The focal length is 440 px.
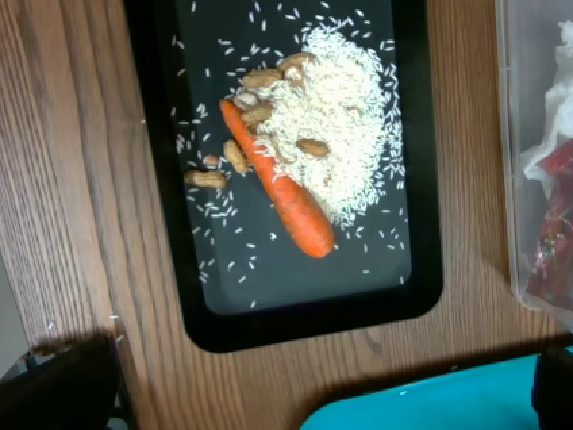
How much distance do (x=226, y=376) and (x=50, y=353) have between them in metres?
0.129

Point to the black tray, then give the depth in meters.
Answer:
(425,166), 0.333 meters

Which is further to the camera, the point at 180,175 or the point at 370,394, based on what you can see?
the point at 370,394

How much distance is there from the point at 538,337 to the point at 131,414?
0.350 m

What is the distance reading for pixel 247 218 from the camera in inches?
12.95

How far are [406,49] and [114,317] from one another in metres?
0.293

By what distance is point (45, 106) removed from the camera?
305 millimetres

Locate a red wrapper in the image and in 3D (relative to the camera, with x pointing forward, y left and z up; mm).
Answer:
[557,227], at (304, -199, -10)

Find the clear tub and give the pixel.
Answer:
(529, 166)

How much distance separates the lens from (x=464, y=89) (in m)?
0.325

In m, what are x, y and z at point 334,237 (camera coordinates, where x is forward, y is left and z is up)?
(0.337, -0.038, -0.017)

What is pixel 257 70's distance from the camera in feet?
0.989

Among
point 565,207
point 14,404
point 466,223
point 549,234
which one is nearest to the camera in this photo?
point 14,404

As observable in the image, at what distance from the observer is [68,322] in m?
0.336

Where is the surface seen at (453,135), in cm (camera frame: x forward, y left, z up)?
(33.2, -13.1, 6.2)

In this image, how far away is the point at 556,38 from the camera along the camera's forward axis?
29.0cm

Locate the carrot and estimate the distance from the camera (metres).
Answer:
[279,185], 0.305 metres

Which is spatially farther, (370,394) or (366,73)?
(370,394)

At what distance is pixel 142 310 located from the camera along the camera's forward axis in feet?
1.112

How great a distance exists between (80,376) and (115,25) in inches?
10.73

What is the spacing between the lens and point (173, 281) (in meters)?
0.336
